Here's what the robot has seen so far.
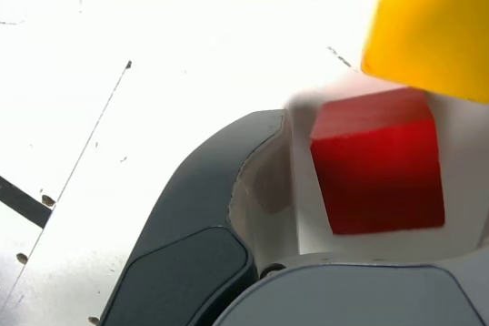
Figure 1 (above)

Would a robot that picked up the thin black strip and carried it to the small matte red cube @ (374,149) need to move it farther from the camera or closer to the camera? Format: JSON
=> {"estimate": "closer"}
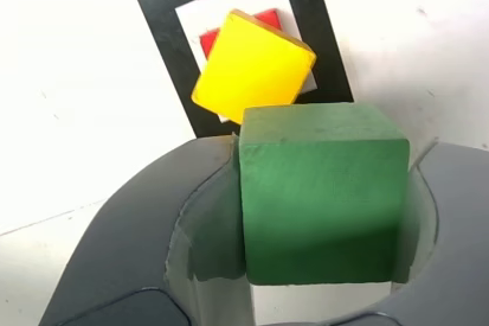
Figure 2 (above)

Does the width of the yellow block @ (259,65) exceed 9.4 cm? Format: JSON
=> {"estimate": false}
